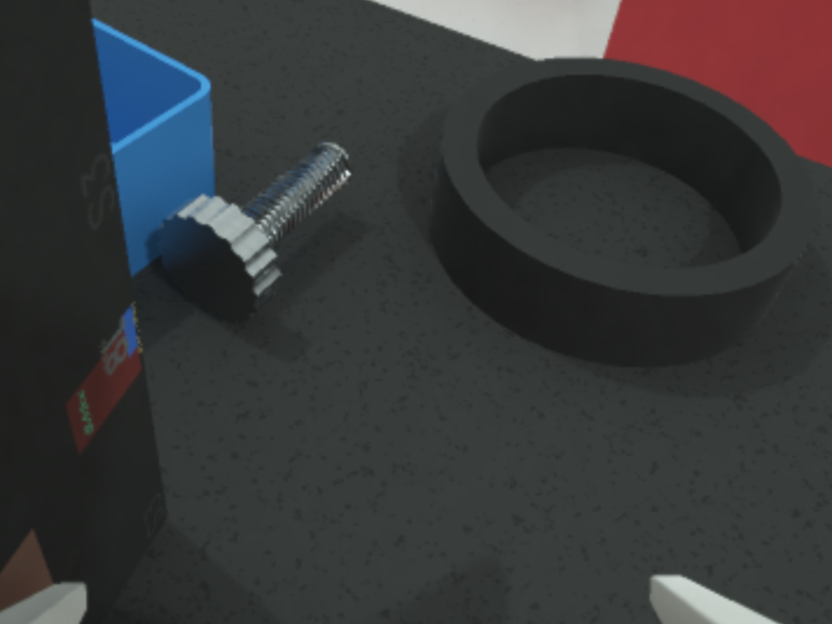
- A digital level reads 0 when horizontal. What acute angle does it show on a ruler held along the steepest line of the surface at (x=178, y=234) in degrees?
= 90
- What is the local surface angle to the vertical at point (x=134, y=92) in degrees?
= 0
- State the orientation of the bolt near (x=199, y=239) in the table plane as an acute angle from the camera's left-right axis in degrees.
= 59
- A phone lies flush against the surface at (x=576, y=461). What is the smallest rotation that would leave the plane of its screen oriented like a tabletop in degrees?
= 0
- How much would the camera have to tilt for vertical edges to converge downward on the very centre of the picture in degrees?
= 45
